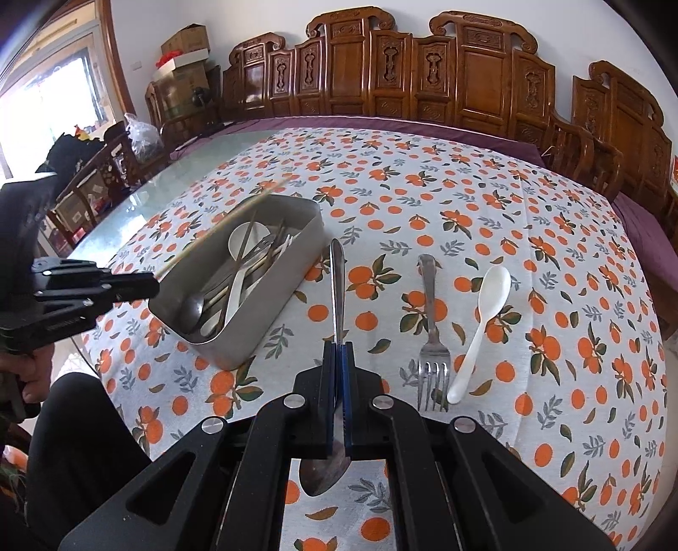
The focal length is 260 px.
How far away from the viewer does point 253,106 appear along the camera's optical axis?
1442mm

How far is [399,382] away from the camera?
0.205 meters

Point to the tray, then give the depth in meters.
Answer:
(271,305), 0.249 meters

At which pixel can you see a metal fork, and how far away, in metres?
(430,322), 0.234 metres

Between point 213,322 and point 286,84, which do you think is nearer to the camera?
point 213,322

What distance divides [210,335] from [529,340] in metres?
0.330

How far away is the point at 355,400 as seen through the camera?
0.082 metres

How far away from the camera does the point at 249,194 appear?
44.9 centimetres

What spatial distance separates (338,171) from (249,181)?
18.6cm

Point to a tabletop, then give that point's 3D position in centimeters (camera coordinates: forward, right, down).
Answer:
(551, 237), at (29.4, 32.6, -7.3)

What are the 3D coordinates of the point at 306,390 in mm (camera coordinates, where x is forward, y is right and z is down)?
(88, -11, 37)

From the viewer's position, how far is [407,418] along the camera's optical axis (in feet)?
0.232

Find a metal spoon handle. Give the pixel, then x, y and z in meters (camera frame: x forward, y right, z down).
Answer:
[337, 288], at (0.149, 0.000, 0.002)

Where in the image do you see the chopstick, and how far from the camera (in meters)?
[225,225], 0.308 meters

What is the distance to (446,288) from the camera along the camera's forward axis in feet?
0.861

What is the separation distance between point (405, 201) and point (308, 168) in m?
0.229

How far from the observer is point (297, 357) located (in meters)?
0.232

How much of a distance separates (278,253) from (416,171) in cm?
30.4

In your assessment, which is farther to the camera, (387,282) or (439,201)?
(439,201)

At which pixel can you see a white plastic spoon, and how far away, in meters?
(483, 322), 0.225 meters

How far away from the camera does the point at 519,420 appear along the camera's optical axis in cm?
16.1

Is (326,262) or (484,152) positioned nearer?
(326,262)

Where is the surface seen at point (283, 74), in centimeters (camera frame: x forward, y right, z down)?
(120.8, -33.8, -132.2)
